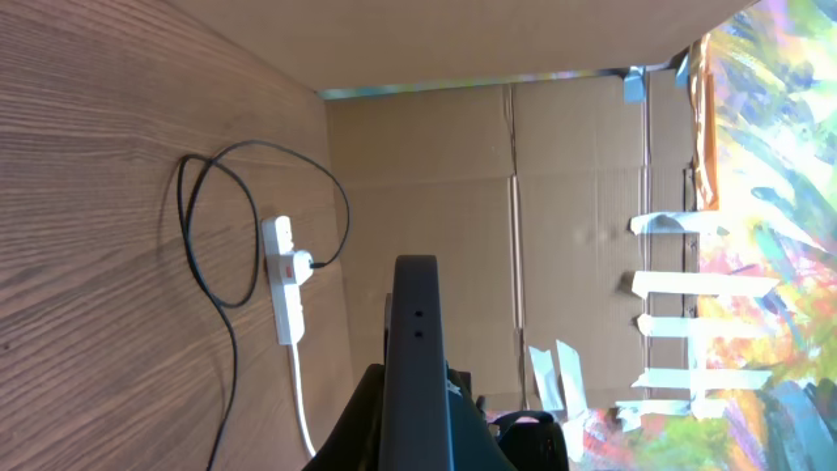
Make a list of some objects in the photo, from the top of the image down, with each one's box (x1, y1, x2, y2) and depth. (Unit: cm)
1. brown cardboard sheet: [169, 0, 752, 90]; 64.8 cm
2. colorful painted sheet: [581, 0, 837, 470]; 93.6 cm
3. brown cardboard sheet: [514, 77, 645, 407]; 97.8 cm
4. brown cardboard sheet: [327, 86, 521, 408]; 101.4 cm
5. white power plug: [262, 216, 313, 345]; 64.6 cm

